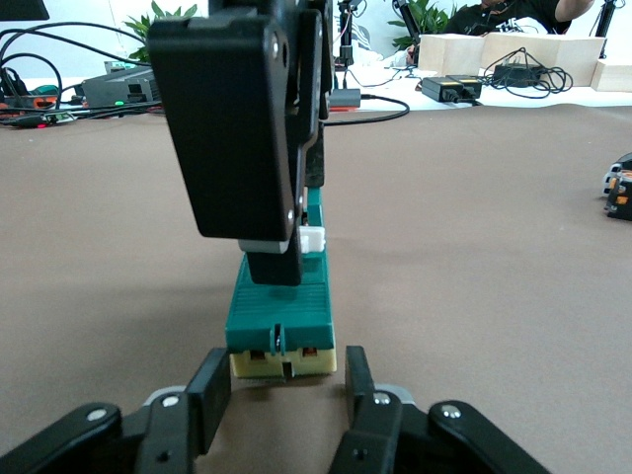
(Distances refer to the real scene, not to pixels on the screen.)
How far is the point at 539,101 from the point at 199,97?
2.429ft

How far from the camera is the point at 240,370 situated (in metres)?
0.158

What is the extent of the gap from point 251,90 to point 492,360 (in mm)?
149

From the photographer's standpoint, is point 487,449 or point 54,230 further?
point 54,230

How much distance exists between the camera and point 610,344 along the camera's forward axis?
0.174 meters

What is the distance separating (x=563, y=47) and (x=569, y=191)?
629 millimetres

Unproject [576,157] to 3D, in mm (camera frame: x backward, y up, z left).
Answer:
(-399, 88, -271)

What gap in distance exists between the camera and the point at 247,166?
115 millimetres

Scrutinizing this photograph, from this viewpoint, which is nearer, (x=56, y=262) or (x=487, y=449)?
(x=487, y=449)

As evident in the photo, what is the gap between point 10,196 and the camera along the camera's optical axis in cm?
35.1

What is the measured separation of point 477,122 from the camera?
0.535m

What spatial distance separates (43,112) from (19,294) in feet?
1.717

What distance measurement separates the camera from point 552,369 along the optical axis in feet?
0.533

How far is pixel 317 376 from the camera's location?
163 mm

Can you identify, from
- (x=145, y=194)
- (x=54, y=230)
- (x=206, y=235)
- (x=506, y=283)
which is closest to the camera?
(x=206, y=235)

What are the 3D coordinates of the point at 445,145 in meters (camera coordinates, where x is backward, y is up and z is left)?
(-0.448, 0.112, -0.149)

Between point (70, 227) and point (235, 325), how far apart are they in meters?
0.215

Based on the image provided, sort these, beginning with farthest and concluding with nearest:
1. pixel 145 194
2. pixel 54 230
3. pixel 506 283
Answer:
pixel 145 194
pixel 54 230
pixel 506 283

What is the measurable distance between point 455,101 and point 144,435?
73.7 cm

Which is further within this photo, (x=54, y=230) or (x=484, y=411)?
(x=54, y=230)

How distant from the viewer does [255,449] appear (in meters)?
0.135

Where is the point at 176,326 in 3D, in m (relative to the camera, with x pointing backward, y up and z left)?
(-0.194, -0.043, 0.072)

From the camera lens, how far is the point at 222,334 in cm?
18.8
